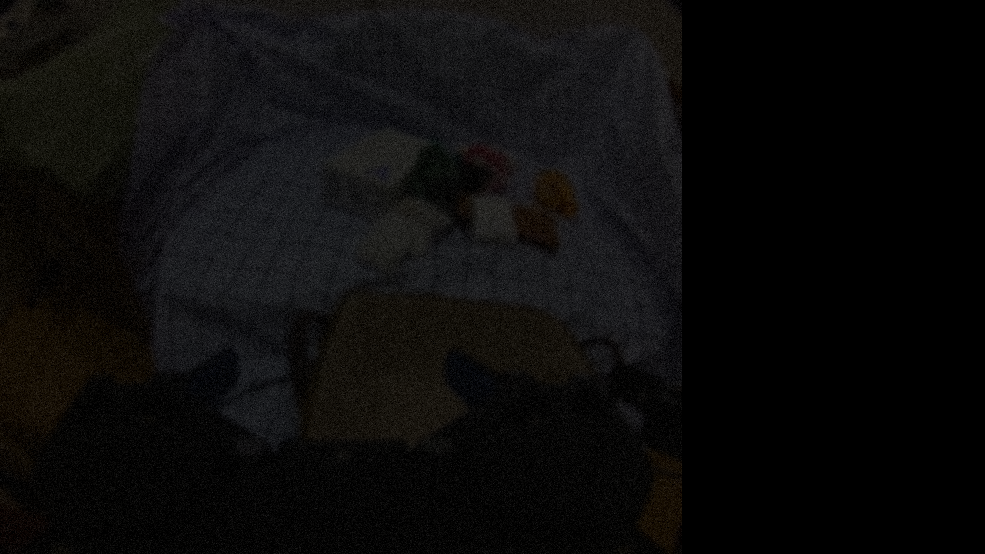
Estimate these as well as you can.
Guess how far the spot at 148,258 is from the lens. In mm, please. 361 mm
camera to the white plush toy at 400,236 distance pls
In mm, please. 323 mm
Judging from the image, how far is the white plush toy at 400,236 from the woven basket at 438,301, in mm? 77 mm
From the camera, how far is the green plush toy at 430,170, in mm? 374 mm
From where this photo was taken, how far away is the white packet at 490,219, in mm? 336 mm
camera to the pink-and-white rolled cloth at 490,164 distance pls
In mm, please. 437 mm
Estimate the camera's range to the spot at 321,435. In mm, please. 186 mm
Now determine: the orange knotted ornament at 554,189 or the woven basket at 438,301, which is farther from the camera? The orange knotted ornament
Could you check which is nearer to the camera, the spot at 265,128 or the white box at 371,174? The white box at 371,174
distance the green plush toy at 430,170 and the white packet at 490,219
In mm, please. 98 mm
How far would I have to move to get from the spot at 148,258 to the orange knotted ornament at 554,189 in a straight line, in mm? 605 mm
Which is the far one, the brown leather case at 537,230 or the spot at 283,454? The brown leather case at 537,230
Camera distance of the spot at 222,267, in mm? 334 mm
